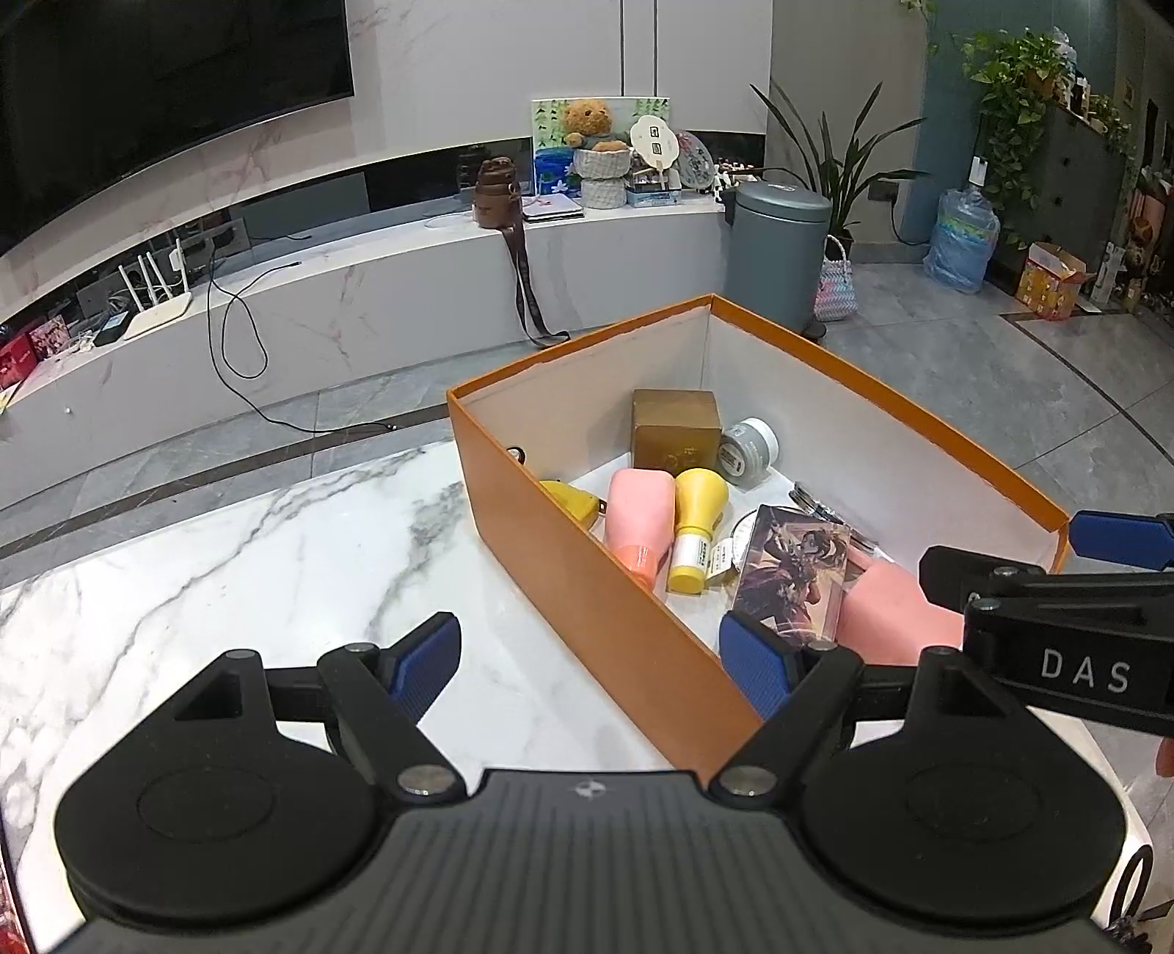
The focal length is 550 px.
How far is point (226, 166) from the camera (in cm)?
97.8
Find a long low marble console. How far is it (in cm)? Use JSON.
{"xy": [401, 296], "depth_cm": 117.5}
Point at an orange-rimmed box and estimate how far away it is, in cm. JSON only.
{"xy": [874, 455], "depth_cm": 32.2}
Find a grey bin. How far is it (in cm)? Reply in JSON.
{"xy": [780, 223], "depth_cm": 111.9}
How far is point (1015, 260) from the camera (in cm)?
170.9
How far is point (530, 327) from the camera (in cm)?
134.1
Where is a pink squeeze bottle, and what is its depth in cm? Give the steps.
Position in the image: (642, 498)
Edges: (604, 526), (672, 532)
Span in the image = √((672 - 604)² + (532 - 526)²) = 68 px
True span ≈ 4.1 cm
Depth = focal length × true span / span in the image = 550 × 4.1 / 68 = 33.2 cm
